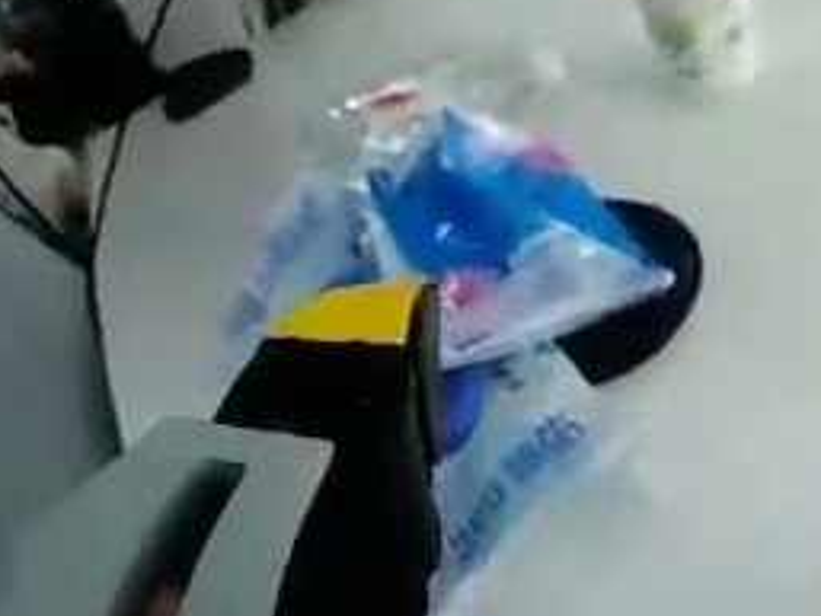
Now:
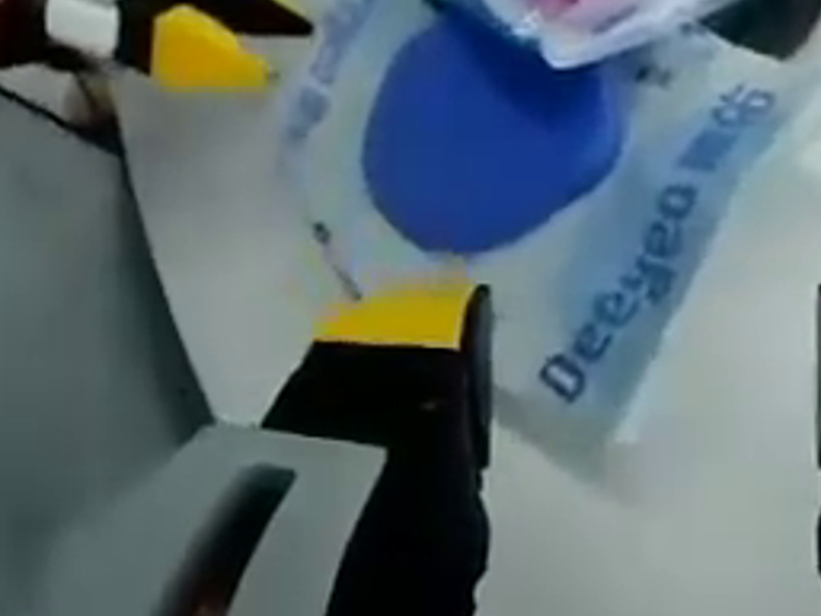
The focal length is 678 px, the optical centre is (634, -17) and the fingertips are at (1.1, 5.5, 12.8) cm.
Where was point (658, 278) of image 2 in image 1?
[469, 545]
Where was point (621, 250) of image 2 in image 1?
[455, 514]
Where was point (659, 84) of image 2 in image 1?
[509, 389]
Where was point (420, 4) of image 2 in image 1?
[346, 252]
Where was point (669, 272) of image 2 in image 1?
[476, 545]
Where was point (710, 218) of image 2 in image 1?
[510, 521]
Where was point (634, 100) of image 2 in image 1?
[489, 395]
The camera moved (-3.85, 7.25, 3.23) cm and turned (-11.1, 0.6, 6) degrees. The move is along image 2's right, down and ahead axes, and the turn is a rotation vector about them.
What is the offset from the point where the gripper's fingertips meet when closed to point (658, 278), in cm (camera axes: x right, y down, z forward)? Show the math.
In image 1: (469, 545)
Lens distortion: too large to triangulate
Depth ≈ 13.4 cm
Right of the camera ≈ 0.5 cm
Down from the camera ≈ 6.3 cm
Offset = (right, down, depth) - fingertips = (0.5, 6.3, 13.4) - (1.1, 5.5, 12.8) = (-0.6, 0.8, 0.6) cm
Between the fingers? maybe
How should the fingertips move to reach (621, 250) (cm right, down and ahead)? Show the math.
In image 1: (455, 514)
Lens distortion: too large to triangulate
Depth ≈ 14.8 cm
Right of the camera ≈ -0.3 cm
Down from the camera ≈ 6.2 cm
Offset = (right, down, depth) - fingertips = (-0.3, 6.2, 14.8) - (1.1, 5.5, 12.8) = (-1.4, 0.7, 2.0) cm
Between the fingers? no
